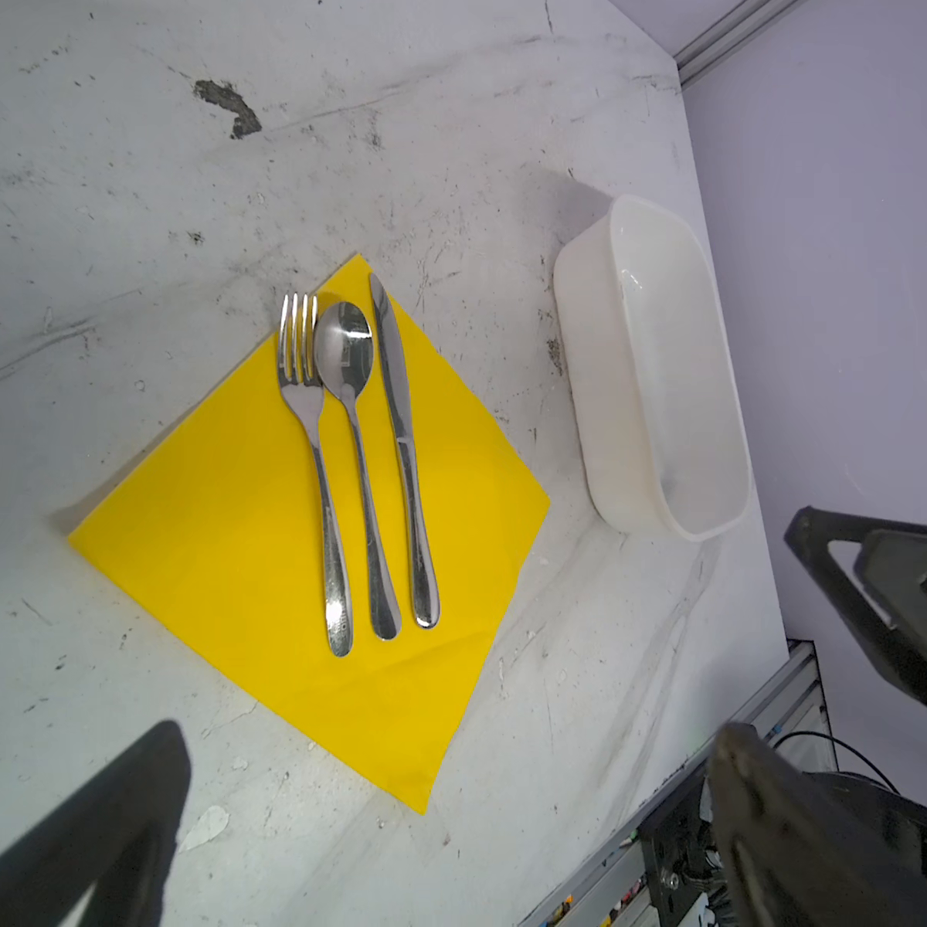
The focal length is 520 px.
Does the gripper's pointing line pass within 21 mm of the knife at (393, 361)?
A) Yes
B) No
B
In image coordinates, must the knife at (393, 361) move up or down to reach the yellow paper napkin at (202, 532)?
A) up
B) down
B
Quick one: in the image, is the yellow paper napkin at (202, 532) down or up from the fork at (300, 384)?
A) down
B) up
A
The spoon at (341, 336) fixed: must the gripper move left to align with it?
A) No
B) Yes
B
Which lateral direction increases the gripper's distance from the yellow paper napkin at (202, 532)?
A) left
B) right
B
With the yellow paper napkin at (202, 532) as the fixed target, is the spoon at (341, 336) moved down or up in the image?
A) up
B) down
B
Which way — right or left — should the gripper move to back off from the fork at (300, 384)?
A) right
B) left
A
